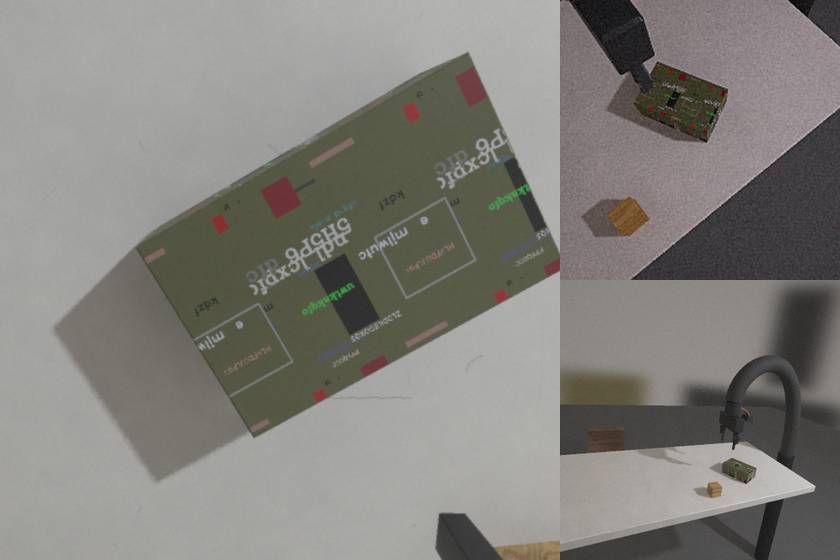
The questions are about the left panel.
Q1. Tell me the sideways distance I'd have to cover to line up with the box located at (x=355, y=247).
A1. 4.9 cm to the right

Q2. What's the along-axis gap between the gripper tips and the box located at (x=355, y=247)?
A2. 8.2 cm

